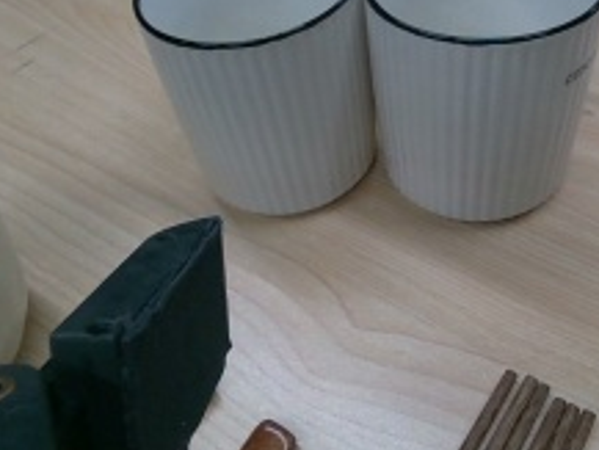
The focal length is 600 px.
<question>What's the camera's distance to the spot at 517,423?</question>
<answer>19.5 cm</answer>
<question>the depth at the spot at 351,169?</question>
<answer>26.6 cm</answer>
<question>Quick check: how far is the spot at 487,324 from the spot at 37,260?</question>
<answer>20.1 cm</answer>
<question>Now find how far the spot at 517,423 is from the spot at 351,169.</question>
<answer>12.6 cm</answer>
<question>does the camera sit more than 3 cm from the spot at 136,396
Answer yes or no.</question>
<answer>yes</answer>
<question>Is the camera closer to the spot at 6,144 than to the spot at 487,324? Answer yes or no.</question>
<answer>no</answer>
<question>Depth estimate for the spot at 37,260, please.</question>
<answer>28.8 cm</answer>
